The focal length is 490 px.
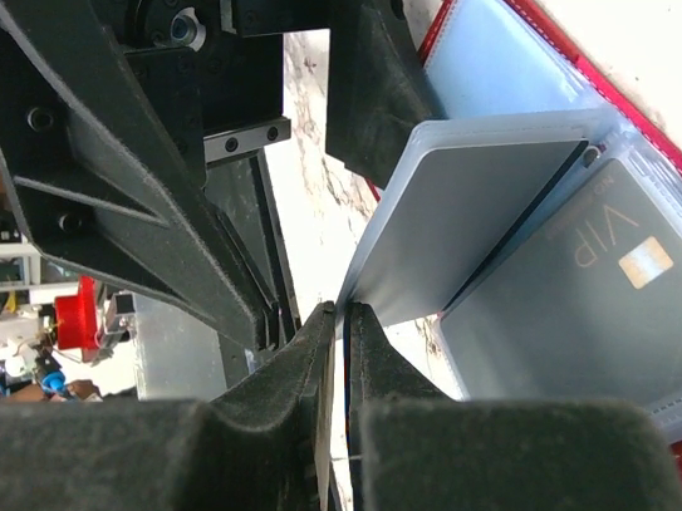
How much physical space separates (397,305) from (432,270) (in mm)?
19

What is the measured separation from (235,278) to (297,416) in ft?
0.163

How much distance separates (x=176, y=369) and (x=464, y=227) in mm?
515

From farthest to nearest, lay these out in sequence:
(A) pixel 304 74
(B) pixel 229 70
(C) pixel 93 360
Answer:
(C) pixel 93 360 > (A) pixel 304 74 > (B) pixel 229 70

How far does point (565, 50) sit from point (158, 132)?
115mm

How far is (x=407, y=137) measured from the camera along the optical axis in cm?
17.5

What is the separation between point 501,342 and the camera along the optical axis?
0.158 metres

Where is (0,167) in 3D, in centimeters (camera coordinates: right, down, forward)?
(-8.8, -2.3, 13.1)

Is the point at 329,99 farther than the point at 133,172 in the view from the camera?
Yes

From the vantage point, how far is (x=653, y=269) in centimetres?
11.5

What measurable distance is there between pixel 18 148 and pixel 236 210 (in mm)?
260

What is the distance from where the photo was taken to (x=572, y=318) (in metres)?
0.135

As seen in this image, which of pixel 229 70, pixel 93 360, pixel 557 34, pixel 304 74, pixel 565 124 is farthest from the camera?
pixel 93 360

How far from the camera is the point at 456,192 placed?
4.73 inches

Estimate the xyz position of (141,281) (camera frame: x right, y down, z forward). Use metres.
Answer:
(-0.053, 0.007, 0.133)

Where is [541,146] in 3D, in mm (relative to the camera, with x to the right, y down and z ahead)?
(48, -26, 114)

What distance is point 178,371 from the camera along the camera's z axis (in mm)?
567

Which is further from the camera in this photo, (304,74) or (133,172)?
(304,74)

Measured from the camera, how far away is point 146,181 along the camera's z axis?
11.2 centimetres

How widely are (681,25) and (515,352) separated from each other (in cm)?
10.0

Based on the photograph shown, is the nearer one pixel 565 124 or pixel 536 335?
pixel 565 124

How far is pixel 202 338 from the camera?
481 mm

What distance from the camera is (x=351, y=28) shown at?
0.582ft
